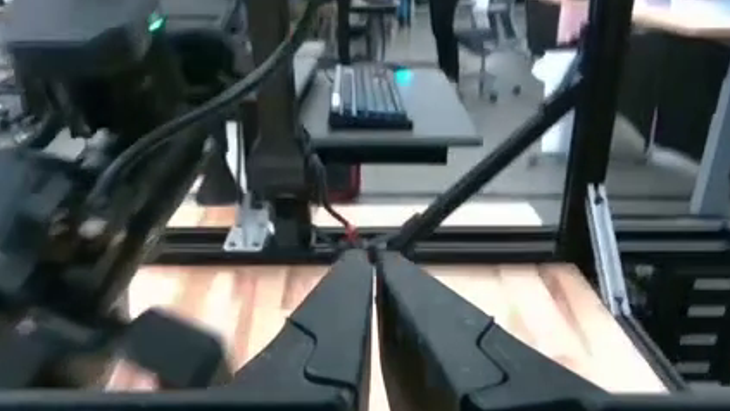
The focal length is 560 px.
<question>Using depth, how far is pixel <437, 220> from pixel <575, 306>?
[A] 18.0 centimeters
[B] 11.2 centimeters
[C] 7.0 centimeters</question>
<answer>A</answer>
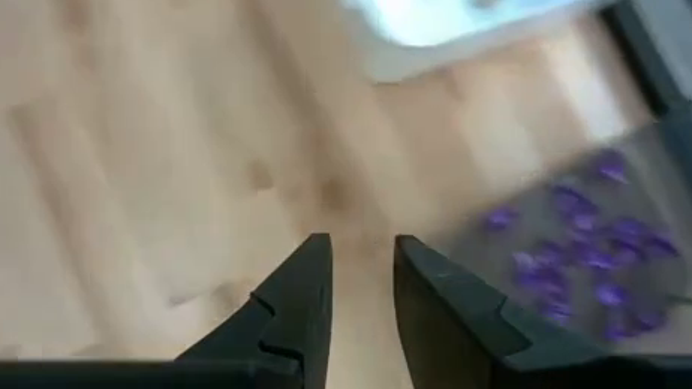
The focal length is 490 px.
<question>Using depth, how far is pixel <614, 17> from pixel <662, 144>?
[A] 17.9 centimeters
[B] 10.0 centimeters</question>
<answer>B</answer>
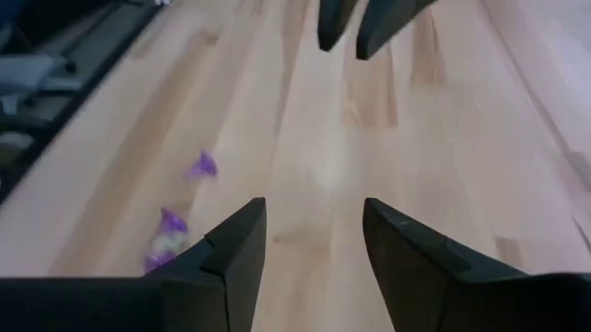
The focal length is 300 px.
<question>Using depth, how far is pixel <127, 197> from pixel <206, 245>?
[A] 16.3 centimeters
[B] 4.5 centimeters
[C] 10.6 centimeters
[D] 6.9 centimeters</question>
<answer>A</answer>
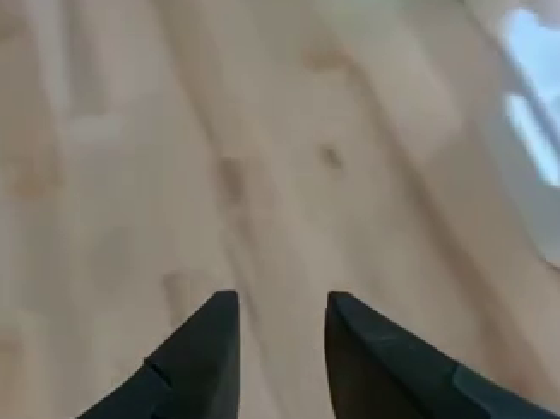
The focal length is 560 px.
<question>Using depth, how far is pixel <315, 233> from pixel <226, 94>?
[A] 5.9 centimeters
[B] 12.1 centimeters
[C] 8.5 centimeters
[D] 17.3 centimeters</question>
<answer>B</answer>
